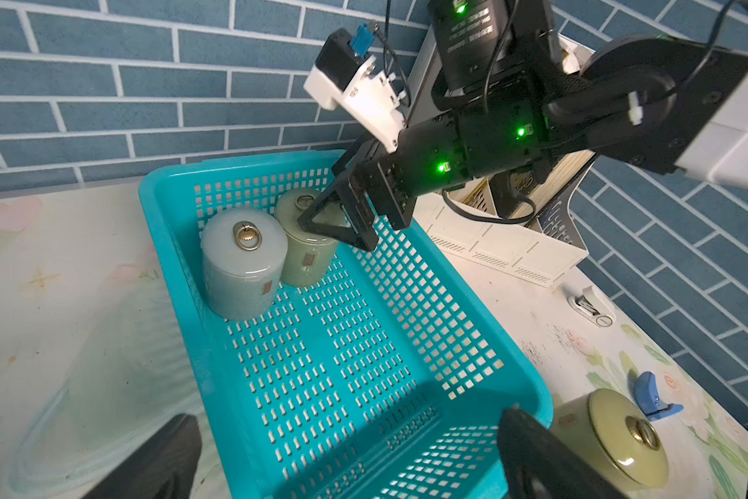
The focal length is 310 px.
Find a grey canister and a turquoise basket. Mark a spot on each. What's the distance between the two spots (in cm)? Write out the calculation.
Grey canister: at (243, 237), depth ≈ 29.2 cm
Turquoise basket: at (356, 390), depth ≈ 33.7 cm
Offset across the image ≈ 18.5 cm
Depth offset = 33.7 - 29.2 = 4.5 cm
Straight-line distance = sqrt(offset across the image^2 + depth offset^2) = sqrt(18.5^2 + 4.5^2) = 19.0 cm
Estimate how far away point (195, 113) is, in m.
0.429
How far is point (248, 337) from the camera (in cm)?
33.7
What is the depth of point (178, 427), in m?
0.083
